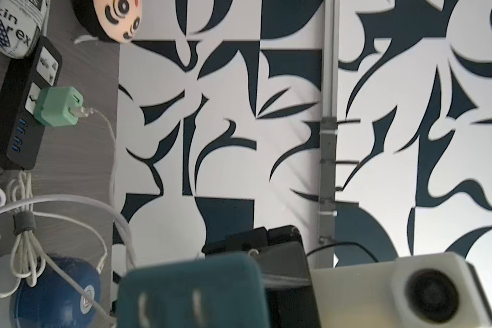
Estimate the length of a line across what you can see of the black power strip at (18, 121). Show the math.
Real span ≈ 16.3 cm
Opposite edges: (4, 168), (44, 37)
Span in the image = √((44 − 4)² + (168 − 37)²) = 137 px
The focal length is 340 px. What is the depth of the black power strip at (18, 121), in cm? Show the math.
Distance = focal length × real span ÷ span in the image = 340 × 16.3 ÷ 137 = 40.5 cm
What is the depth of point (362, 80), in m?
0.73
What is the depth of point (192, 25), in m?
0.77
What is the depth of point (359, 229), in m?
0.72
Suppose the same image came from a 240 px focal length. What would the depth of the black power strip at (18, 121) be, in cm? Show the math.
Distance = focal length × real span ÷ span in the image = 240 × 16.3 ÷ 137 = 28.6 cm
